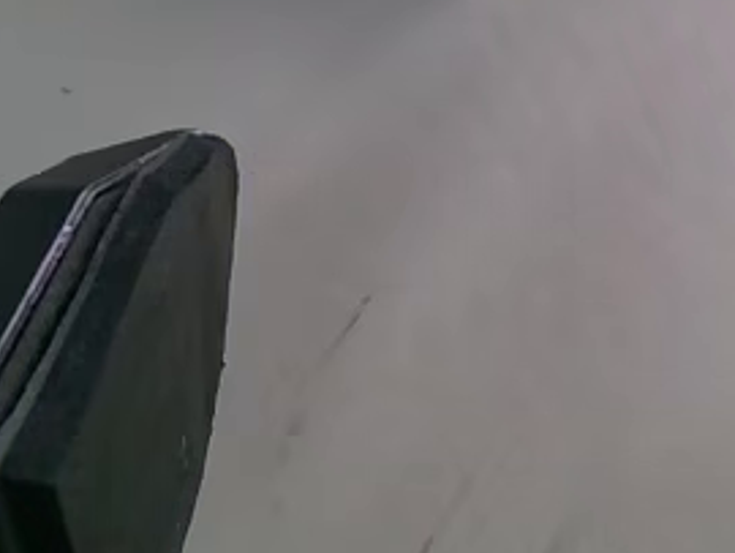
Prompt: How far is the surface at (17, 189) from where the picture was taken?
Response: about 7.7 centimeters

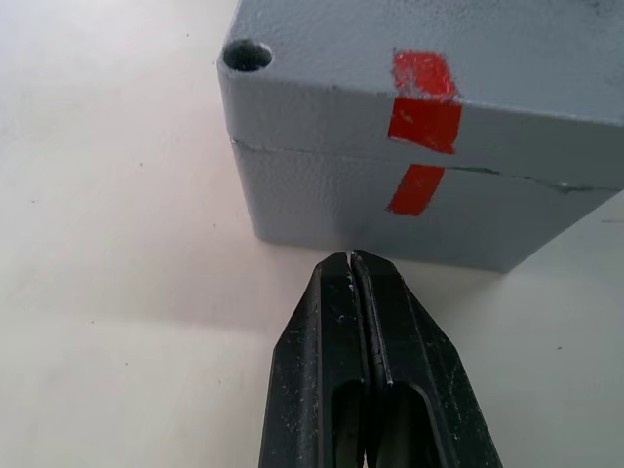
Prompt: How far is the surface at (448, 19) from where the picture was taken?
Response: about 6.7 centimeters

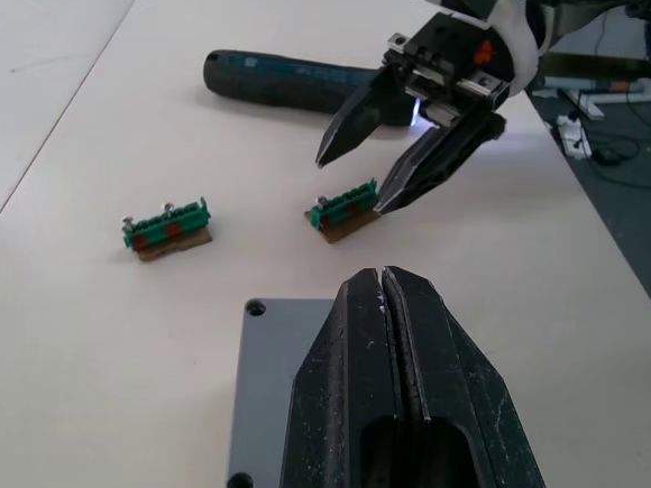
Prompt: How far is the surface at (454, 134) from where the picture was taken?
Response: about 23.2 centimeters

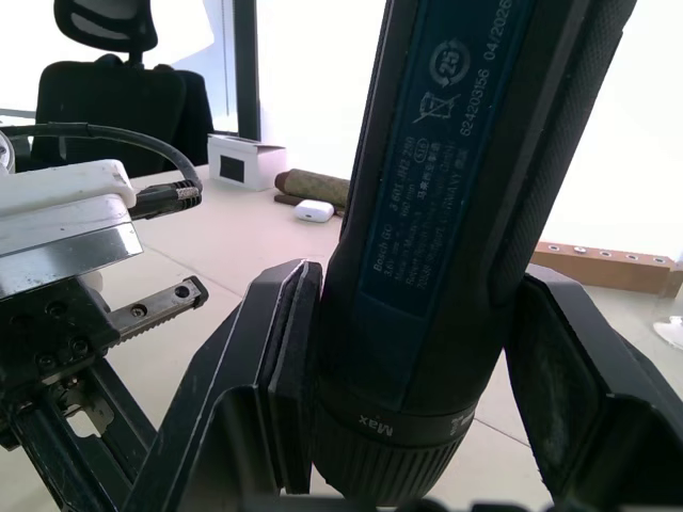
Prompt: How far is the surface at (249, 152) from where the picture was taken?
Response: about 68.5 centimeters

